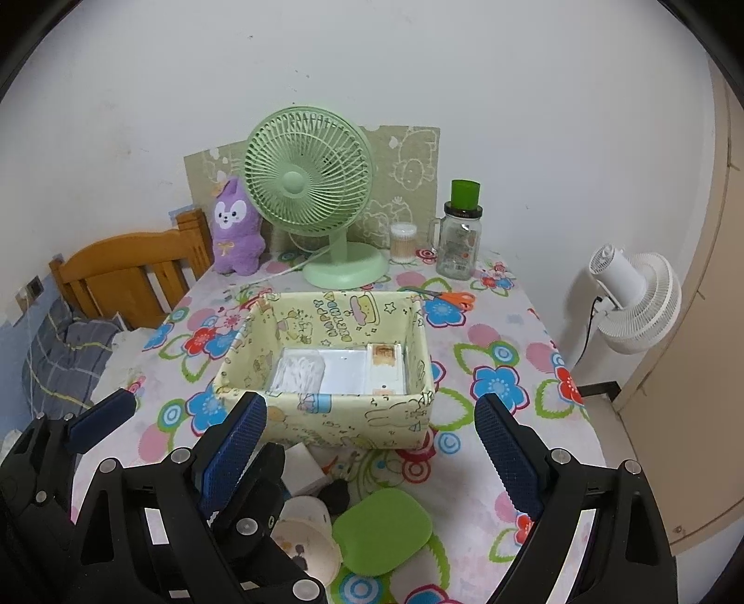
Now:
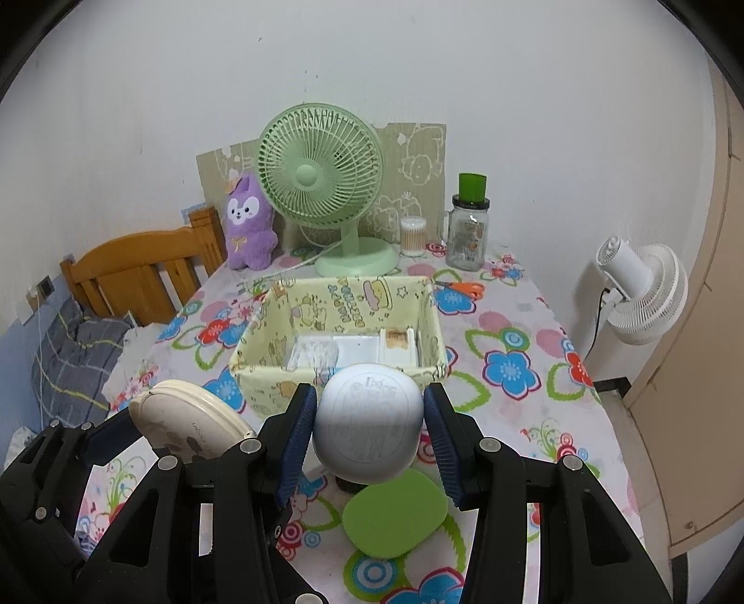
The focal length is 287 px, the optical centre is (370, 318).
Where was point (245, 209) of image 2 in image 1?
[232, 213]
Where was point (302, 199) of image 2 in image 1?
[289, 206]
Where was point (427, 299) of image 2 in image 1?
[415, 317]
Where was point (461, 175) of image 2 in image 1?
[454, 182]
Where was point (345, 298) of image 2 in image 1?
[332, 312]
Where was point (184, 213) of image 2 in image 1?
[172, 216]
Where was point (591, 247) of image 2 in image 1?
[583, 256]
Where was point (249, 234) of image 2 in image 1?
[236, 239]
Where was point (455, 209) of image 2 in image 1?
[446, 217]
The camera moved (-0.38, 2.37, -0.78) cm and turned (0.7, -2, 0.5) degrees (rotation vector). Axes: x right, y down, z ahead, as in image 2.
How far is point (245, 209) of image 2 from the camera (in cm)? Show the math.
In image 1: (232, 213)
Lens distortion: too large to triangulate
Depth ~ 55.0 cm
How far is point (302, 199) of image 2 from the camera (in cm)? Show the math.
In image 1: (289, 206)
Lens distortion: too large to triangulate
Depth ~ 41.1 cm
